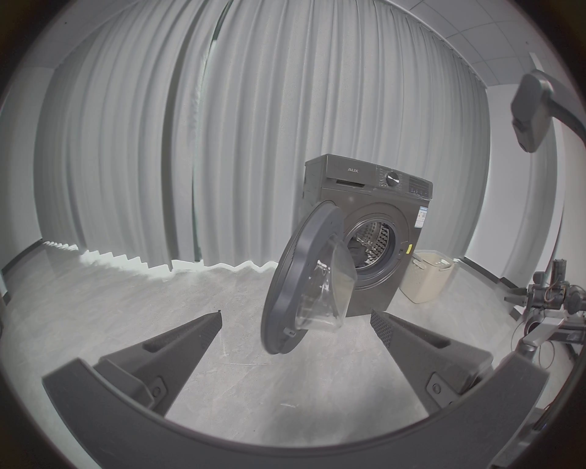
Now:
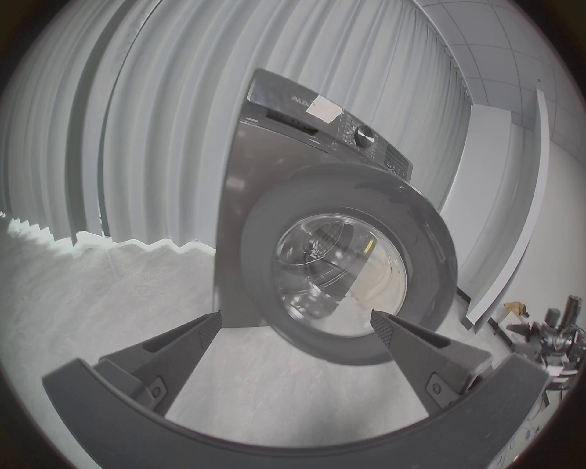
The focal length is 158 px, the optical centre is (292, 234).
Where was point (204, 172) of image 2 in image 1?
[278, 208]
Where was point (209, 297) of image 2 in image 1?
hidden
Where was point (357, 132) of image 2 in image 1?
[387, 177]
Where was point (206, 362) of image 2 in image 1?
[297, 344]
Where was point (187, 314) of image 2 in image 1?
hidden
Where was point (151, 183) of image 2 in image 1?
[237, 219]
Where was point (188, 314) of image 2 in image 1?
hidden
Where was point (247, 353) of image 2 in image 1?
[325, 337]
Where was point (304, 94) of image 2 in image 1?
[354, 164]
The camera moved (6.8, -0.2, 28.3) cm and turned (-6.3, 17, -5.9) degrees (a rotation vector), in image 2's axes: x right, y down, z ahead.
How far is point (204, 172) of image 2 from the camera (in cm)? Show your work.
Same point in image 1: (278, 208)
Lens distortion: too large to triangulate
Estimated depth ≈ 74.1 cm
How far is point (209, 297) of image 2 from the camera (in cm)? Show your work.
Same point in image 1: hidden, so can't triangulate
Estimated depth ≈ 68.2 cm
